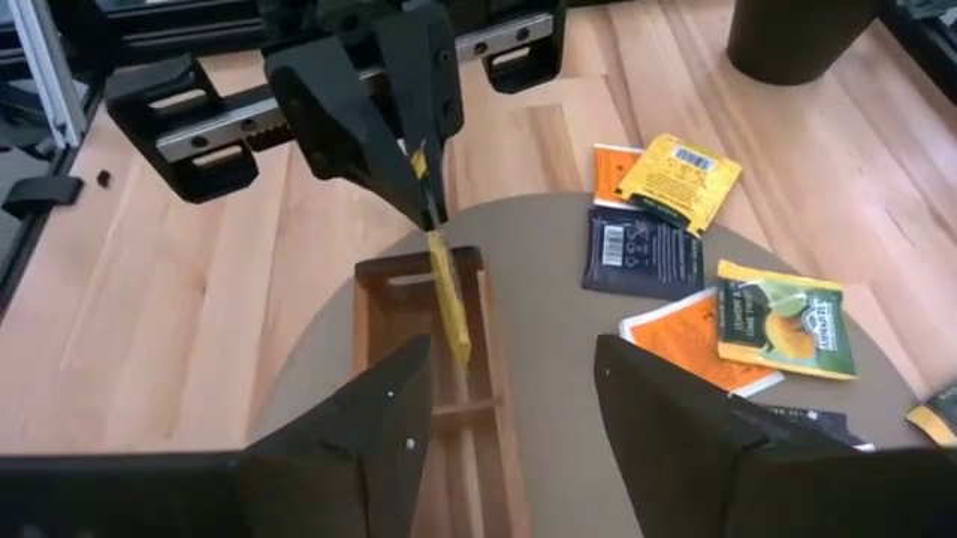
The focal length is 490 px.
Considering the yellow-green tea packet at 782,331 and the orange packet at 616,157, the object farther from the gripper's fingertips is the orange packet.
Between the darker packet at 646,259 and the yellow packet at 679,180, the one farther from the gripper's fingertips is the yellow packet.
